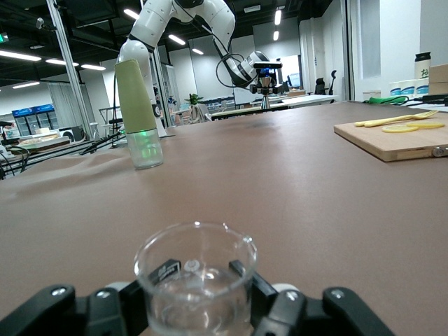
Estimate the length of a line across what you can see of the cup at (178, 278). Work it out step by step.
Actual size ~ 5.2 cm
Edges: (137, 278), (251, 278)
Size in the image = 251 - 137 = 114 px
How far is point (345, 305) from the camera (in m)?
0.099
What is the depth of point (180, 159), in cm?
65.7
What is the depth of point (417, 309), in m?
0.140
